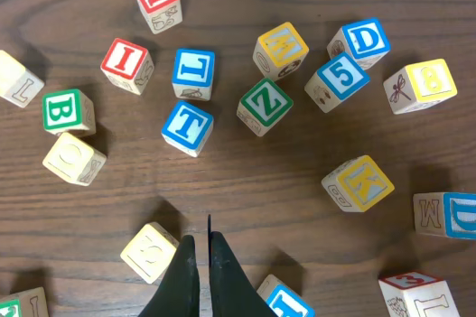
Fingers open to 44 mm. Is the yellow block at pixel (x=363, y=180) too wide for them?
nope

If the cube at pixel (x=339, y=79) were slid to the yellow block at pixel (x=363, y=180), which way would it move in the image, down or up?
down

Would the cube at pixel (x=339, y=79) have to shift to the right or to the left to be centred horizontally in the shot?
left

